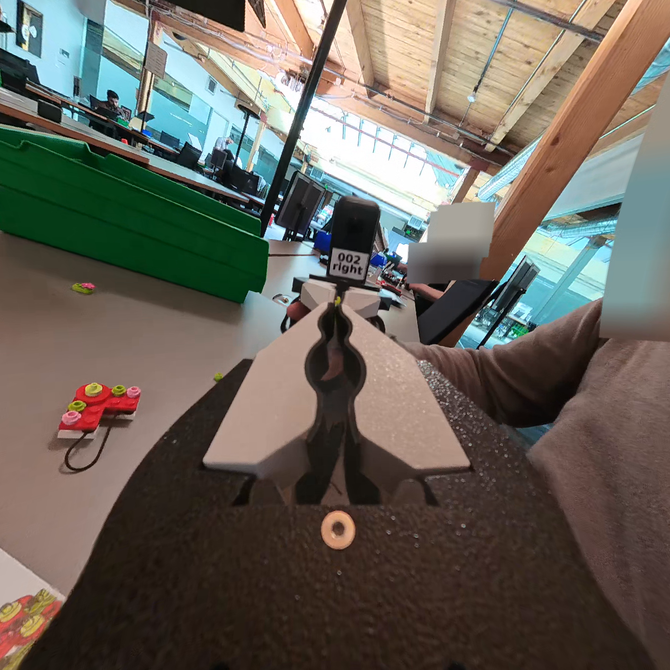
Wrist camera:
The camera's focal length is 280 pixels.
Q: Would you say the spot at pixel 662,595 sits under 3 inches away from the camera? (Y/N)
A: N.
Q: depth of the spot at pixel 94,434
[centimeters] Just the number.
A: 16.2
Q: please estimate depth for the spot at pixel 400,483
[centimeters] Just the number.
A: 6.0
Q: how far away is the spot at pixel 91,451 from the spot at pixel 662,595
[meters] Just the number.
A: 0.301
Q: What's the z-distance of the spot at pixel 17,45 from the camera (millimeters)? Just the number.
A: 4307
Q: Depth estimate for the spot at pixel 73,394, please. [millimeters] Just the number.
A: 180
